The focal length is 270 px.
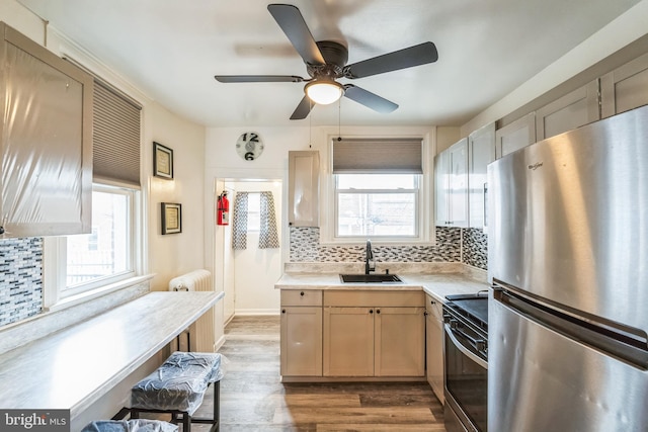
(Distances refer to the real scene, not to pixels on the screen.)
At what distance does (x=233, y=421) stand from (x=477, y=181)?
263cm

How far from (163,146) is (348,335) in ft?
7.97

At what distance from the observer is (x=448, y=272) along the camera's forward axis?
2994mm

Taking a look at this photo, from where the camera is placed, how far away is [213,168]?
3.11 metres

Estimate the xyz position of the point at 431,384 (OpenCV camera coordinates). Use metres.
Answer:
(0.94, 1.47, 2.36)

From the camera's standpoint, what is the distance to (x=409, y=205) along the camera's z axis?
3158 millimetres

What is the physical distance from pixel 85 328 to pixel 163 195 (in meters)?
1.29

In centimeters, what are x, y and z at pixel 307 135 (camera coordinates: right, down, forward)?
(-19, -92, 308)

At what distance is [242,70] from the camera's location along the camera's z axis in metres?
1.89

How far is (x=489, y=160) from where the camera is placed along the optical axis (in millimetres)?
2016

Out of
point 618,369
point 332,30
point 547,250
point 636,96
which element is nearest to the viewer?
point 618,369

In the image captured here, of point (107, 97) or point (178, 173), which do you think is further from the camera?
point (178, 173)

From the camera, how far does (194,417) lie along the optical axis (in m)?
2.08

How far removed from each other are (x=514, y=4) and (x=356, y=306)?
2.24 m

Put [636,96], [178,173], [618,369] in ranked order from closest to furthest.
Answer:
[618,369], [636,96], [178,173]

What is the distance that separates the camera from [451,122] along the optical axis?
2.93 meters

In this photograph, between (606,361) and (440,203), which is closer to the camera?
(606,361)

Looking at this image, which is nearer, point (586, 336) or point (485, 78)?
point (586, 336)

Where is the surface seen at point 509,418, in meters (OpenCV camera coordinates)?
(0.72, 0.79, 1.05)

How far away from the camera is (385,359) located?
7.99 feet

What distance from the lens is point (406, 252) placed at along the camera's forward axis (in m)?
3.05

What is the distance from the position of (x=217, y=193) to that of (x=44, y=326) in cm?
192

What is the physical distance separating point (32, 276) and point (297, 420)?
1897mm
